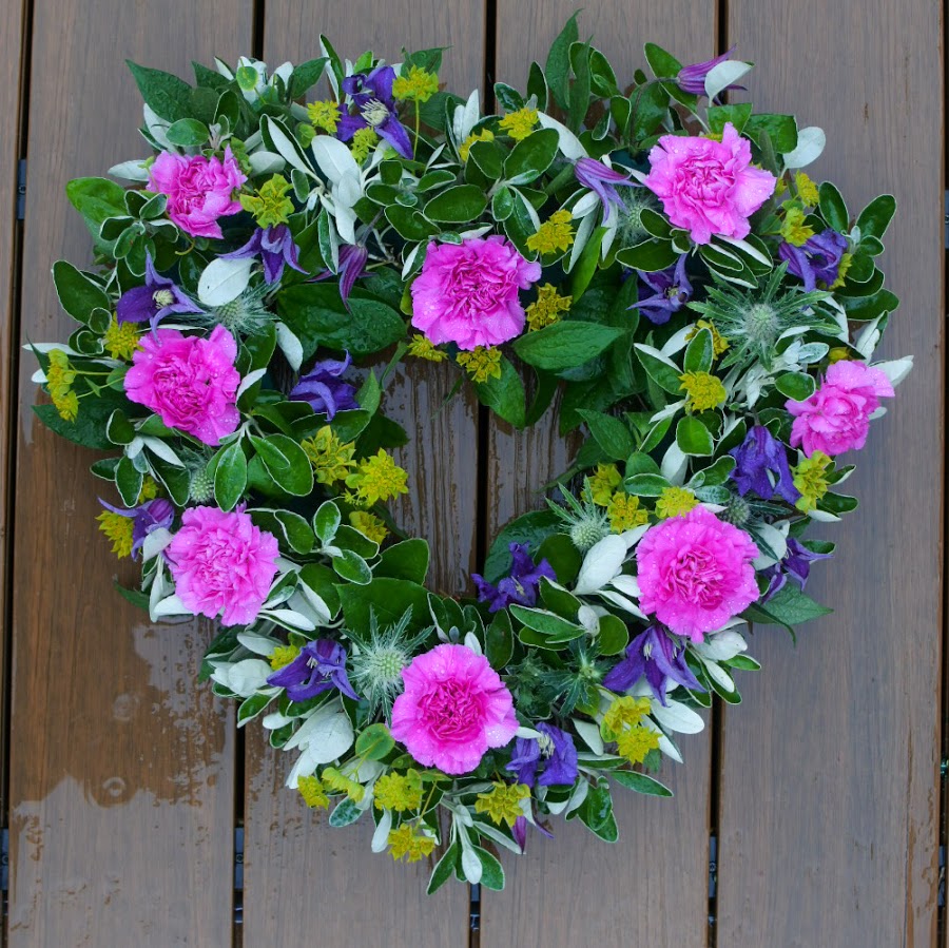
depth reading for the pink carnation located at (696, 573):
713 mm
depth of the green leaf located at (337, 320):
765 mm
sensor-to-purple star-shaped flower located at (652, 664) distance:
748 mm
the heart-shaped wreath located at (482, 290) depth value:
738 mm
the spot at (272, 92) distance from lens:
752 mm
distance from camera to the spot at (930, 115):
842 mm
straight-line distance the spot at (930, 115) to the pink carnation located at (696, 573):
355 mm
